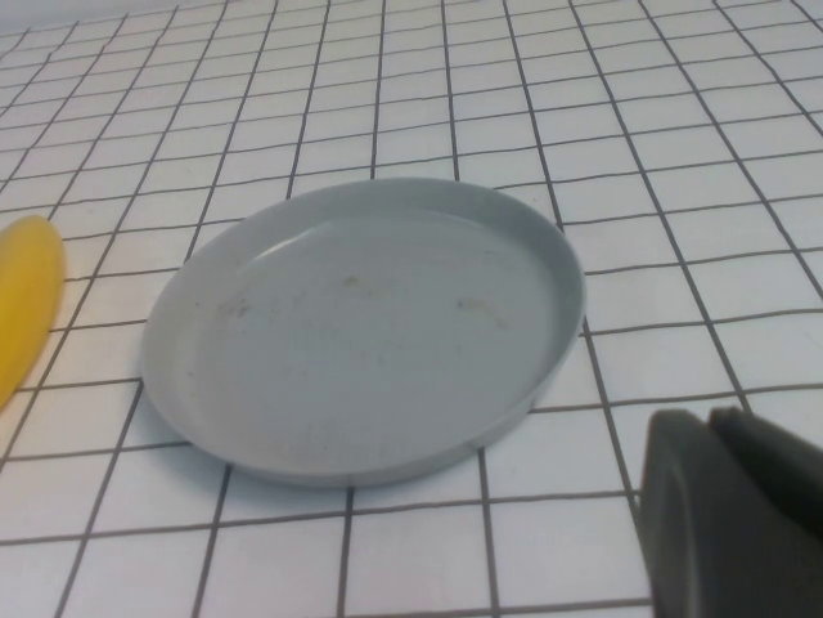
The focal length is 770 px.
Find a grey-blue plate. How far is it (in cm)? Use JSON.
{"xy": [369, 328], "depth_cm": 34.0}
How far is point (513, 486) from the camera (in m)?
0.27
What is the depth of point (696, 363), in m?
0.31
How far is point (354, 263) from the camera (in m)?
0.38
